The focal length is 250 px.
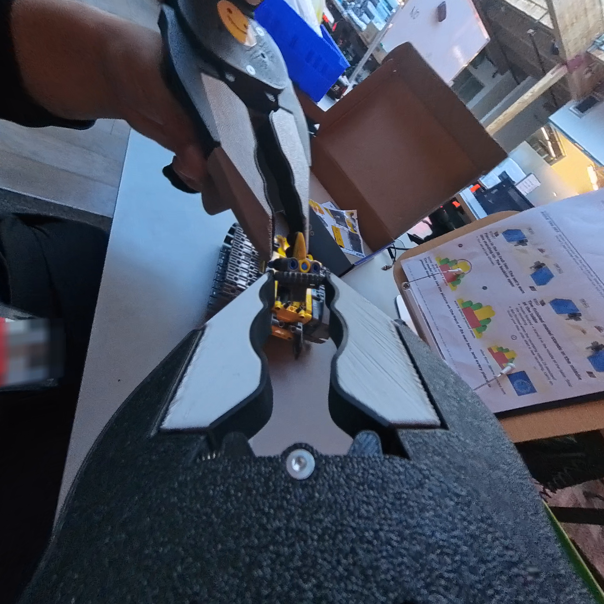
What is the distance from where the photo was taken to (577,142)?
4985 millimetres

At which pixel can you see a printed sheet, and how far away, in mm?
[506, 294], 404 mm

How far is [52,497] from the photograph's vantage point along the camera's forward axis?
0.209 m

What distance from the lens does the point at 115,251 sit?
260mm

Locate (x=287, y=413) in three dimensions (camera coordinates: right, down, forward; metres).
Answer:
(-0.016, 0.127, 0.288)

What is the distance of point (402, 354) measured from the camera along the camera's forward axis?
84 mm

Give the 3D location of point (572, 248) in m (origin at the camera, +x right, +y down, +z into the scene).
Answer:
(0.417, -0.082, 0.390)

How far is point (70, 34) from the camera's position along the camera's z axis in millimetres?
162

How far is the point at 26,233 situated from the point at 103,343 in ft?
0.756

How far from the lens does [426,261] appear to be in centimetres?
47.0

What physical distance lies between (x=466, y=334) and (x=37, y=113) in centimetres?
56.4

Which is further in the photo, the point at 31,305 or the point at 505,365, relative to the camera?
the point at 505,365

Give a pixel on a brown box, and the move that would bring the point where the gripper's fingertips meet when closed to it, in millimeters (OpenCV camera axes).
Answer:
[392,147], offset (205, -336, 421)

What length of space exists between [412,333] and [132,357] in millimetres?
236

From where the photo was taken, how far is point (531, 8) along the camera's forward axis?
465.5 cm

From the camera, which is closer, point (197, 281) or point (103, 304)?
point (103, 304)

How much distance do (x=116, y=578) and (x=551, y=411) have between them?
1.616 ft

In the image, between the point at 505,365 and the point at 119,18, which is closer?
the point at 119,18

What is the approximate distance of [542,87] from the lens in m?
4.901
